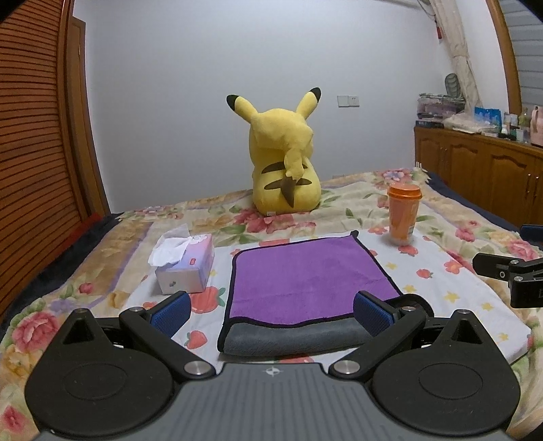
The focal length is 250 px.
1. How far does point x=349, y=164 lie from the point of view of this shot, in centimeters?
183.7 centimeters or so.
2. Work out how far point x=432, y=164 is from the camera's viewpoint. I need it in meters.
1.620 meters from the camera.
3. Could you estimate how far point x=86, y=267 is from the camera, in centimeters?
55.1 centimeters.
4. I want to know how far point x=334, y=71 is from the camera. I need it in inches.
Close to 60.3 inches.
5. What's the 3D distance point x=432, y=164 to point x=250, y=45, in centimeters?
roughly 160.9 centimeters
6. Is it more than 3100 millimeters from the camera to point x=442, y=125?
no
